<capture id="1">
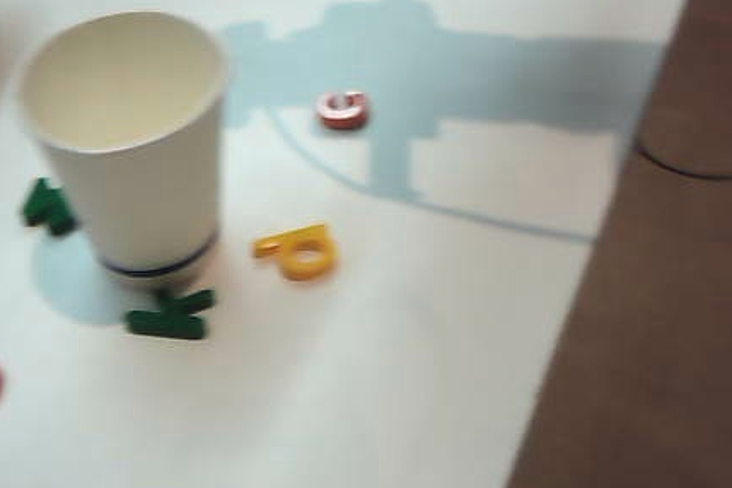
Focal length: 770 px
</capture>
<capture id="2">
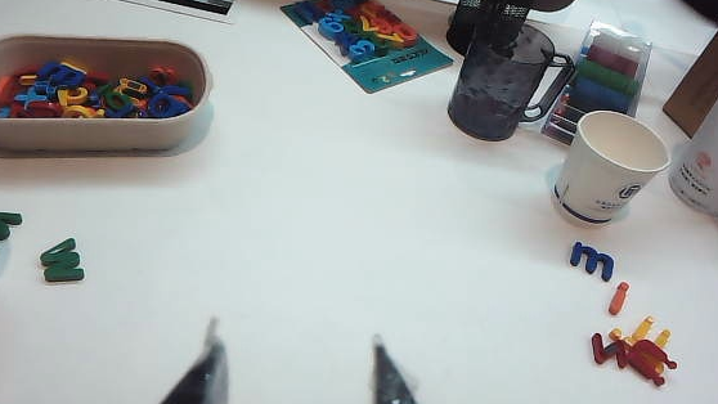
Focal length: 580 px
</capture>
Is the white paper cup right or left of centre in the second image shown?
right
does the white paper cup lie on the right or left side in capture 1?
left
